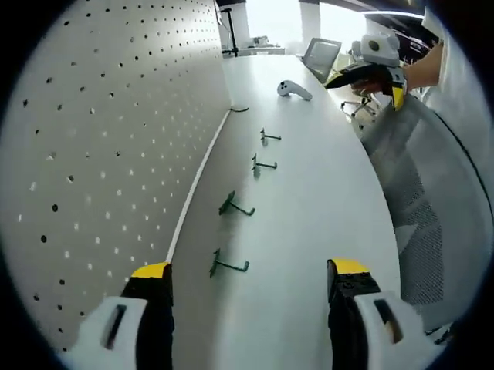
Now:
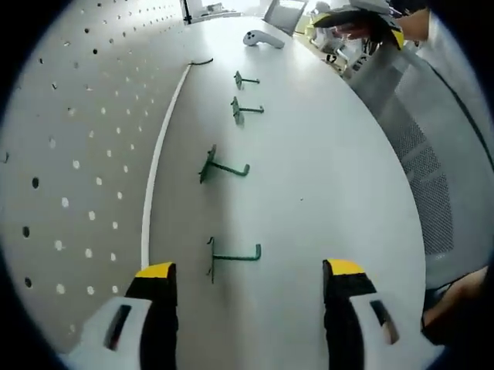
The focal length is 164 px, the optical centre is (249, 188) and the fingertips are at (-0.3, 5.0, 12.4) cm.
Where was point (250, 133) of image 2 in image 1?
[262, 185]
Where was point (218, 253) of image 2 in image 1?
[220, 260]
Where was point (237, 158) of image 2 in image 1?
[249, 202]
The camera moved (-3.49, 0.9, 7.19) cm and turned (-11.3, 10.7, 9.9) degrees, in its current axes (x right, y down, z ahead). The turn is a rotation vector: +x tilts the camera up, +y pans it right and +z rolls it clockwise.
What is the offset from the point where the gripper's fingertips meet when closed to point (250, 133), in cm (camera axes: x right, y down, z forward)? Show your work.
Same point in image 1: (262, 185)
Lens distortion: small
Without the rotation = (262, 185) rotated by (11.3, -10.7, -9.9) degrees = (228, 153)
Shift in x = 228 − 250 = -22 px
Pixels from centre = 228 − 249 = -21 px
Depth = (focal length × move right − pixels from centre × move ahead) ÷ shift = (164 × (-3.49) − (-21) × 7.19) ÷ (-22) = (-572.36 − (-150.99)) ÷ (-22) = -421.37 ÷ (-22) = 19.2 cm
Right of the camera ≈ 0.2 cm
Down from the camera ≈ -6.6 cm
Offset = (right, down, depth) − fingertips = (0.2, -6.6, 19.2) − (-0.3, 5.0, 12.4) = (0.5, -11.6, 6.8) cm
Between the fingers? no
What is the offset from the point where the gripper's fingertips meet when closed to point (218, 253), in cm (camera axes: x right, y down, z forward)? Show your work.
Same point in image 1: (220, 260)
Lens distortion: too large to triangulate
Depth by eye ≈ 13.5 cm
Right of the camera ≈ -2.7 cm
Down from the camera ≈ 5.8 cm
Offset = (right, down, depth) − fingertips = (-2.7, 5.8, 13.5) − (-0.3, 5.0, 12.4) = (-2.4, 0.8, 1.1) cm
Between the fingers? maybe
